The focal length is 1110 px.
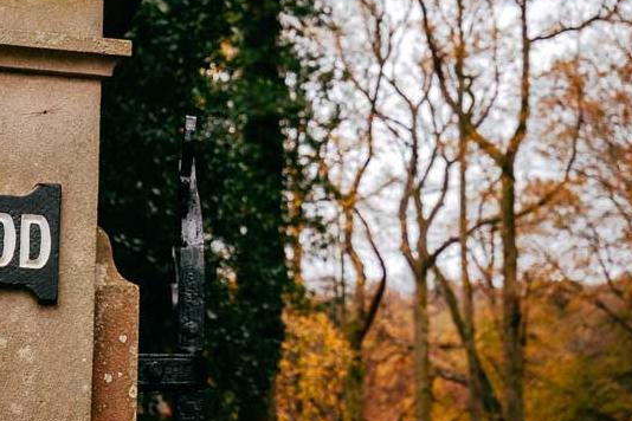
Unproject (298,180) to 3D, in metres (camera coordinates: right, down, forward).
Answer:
(-0.22, -0.38, 13.69)

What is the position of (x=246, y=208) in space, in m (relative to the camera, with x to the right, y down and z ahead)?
(-0.68, -0.02, 10.84)

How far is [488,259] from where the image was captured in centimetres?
2827

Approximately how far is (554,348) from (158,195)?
23004mm

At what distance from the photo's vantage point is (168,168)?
9.08 meters

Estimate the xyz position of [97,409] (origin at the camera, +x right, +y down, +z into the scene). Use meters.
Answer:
(-0.44, 0.40, 2.23)

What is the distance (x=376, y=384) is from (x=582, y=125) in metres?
12.8

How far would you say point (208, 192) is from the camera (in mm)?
9753

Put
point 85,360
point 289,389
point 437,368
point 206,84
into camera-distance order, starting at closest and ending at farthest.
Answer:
point 85,360, point 206,84, point 289,389, point 437,368

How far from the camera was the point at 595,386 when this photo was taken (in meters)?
28.0

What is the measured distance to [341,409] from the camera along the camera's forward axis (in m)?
28.3

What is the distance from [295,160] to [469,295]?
50.1 ft

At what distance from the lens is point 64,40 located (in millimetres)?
2245

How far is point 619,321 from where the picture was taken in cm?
2325

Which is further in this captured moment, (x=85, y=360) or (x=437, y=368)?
(x=437, y=368)

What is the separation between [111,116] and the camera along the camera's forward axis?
8718mm

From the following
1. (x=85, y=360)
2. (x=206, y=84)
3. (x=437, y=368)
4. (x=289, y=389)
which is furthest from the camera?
(x=437, y=368)

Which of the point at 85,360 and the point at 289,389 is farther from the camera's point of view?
the point at 289,389

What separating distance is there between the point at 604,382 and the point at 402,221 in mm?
6442

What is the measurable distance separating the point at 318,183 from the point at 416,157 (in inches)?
499

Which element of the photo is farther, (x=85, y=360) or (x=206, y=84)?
(x=206, y=84)

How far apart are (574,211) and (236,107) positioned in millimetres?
16030

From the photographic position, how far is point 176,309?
8.50 feet
